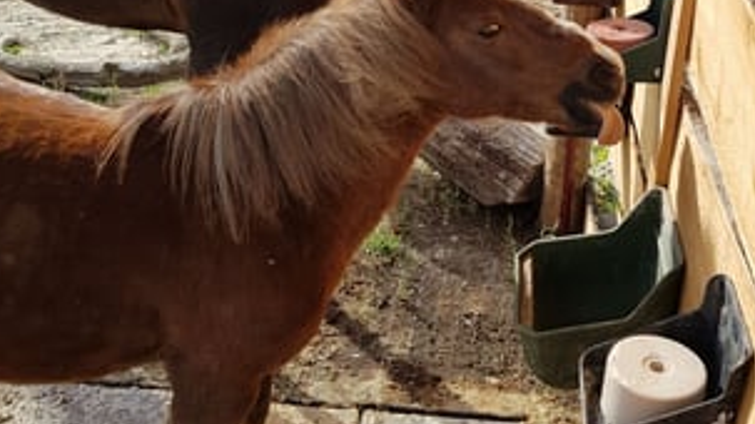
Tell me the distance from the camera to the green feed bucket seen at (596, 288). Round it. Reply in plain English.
It's 2.2 m away.
